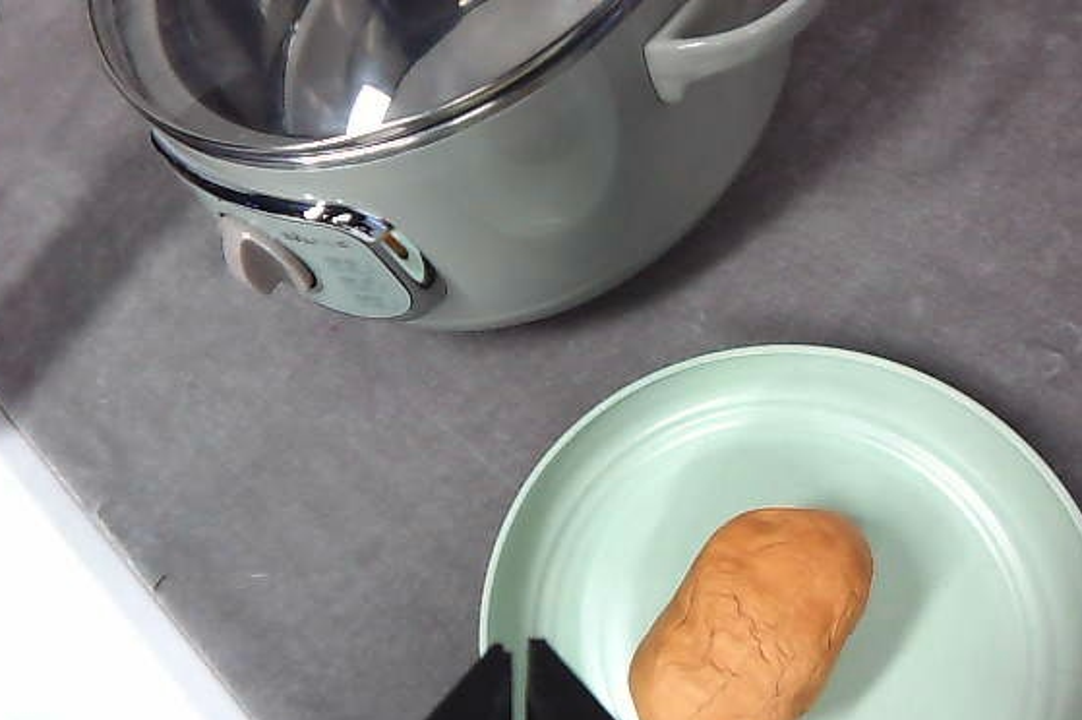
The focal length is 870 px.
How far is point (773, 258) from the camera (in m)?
0.35
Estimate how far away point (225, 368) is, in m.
0.43
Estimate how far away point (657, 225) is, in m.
0.32
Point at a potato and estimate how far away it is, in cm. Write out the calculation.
Position in the image: (734, 662)
Opposite edges: (681, 585), (825, 679)
Size in pixels = √((825 - 681)² + (679 - 585)²) = 172 px
Real size ≈ 4.9 cm
Depth = focal length · real size / size in pixels = 870 · 4.9 / 172 = 24.8 cm
